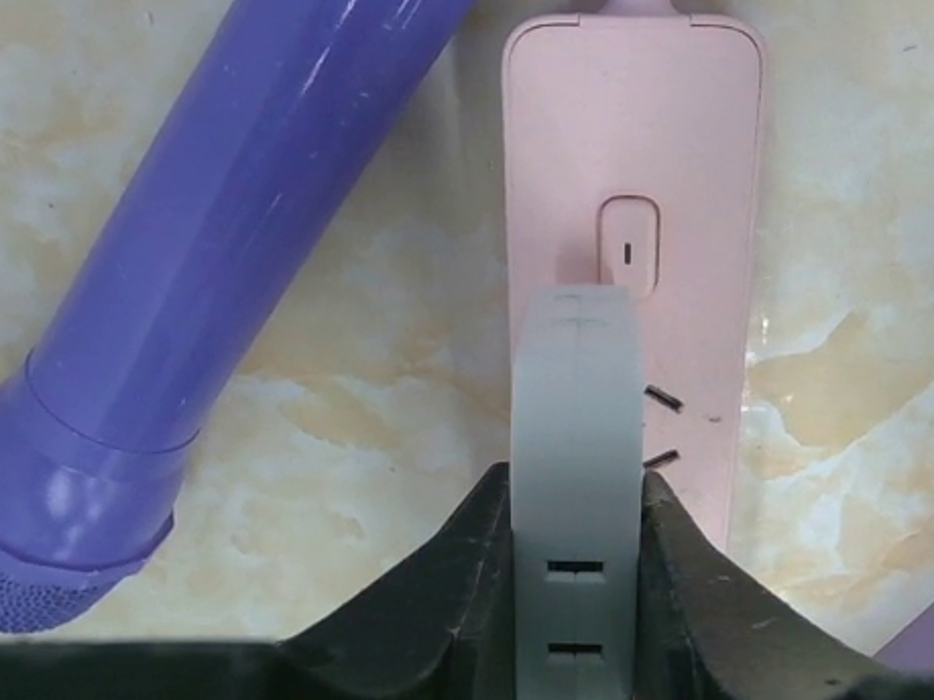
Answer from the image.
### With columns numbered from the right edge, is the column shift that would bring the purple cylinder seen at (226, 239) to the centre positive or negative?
negative

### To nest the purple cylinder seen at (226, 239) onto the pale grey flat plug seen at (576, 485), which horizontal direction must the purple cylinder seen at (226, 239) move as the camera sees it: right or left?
right

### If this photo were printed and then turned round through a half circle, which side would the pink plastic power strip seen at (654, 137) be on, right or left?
left

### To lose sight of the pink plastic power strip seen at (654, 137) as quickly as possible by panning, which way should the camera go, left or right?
left

